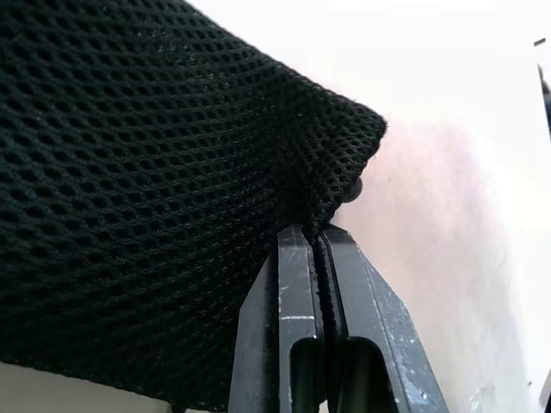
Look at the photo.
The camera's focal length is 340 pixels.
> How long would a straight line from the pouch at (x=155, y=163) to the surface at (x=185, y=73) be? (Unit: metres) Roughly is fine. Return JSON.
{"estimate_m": 0.03}
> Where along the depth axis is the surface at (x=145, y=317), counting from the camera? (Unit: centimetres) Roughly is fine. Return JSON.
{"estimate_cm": 8}
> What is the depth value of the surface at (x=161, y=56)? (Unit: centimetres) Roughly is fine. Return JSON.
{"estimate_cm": 9}
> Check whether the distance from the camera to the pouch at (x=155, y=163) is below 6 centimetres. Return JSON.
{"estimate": false}
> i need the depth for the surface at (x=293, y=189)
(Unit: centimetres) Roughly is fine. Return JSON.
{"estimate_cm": 10}
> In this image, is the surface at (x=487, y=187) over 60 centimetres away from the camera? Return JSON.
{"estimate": false}
